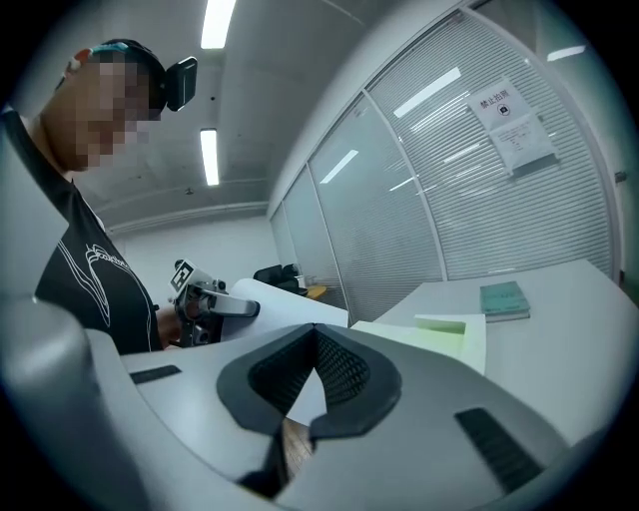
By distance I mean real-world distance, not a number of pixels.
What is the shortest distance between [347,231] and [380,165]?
2.210 ft

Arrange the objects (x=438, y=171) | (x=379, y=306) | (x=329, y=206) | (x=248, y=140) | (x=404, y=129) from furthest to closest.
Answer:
(x=248, y=140)
(x=329, y=206)
(x=379, y=306)
(x=404, y=129)
(x=438, y=171)

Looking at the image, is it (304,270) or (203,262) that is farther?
(203,262)

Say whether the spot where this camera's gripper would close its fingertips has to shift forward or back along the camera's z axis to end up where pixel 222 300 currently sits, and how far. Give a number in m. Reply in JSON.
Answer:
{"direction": "forward", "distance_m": 0.109}

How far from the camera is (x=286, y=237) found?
2.953 m

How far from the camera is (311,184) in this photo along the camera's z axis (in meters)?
1.843

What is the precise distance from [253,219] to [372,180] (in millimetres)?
3280

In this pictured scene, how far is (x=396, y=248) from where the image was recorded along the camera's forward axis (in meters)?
1.056

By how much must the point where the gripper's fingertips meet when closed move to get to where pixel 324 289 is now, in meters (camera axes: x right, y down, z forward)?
(0.074, 0.381, 1.613)

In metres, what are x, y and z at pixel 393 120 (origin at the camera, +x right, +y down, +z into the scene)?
(0.529, -0.941, 0.797)

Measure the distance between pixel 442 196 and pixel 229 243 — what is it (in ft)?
12.629

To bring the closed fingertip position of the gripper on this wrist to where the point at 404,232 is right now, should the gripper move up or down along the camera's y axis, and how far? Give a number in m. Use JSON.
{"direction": "up", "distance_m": 0.199}

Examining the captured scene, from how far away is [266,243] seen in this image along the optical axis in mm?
3647

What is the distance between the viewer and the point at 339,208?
149.5 cm

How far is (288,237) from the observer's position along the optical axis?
2867 mm

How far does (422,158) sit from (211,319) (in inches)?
47.84

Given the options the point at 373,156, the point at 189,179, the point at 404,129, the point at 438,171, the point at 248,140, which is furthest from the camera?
the point at 189,179

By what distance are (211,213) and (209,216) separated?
0.512 meters

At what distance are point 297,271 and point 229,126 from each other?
9.501ft

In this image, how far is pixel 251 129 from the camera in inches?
82.54

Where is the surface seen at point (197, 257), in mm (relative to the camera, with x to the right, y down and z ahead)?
(-2795, 122, 2901)

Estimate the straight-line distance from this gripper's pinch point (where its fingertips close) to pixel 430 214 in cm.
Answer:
101.1

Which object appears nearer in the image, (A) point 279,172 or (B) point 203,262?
(A) point 279,172

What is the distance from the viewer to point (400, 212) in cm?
96.9

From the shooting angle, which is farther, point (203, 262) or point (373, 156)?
point (203, 262)

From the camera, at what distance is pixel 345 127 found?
1160mm

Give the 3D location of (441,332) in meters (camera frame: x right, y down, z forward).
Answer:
(0.395, 0.259, 0.372)
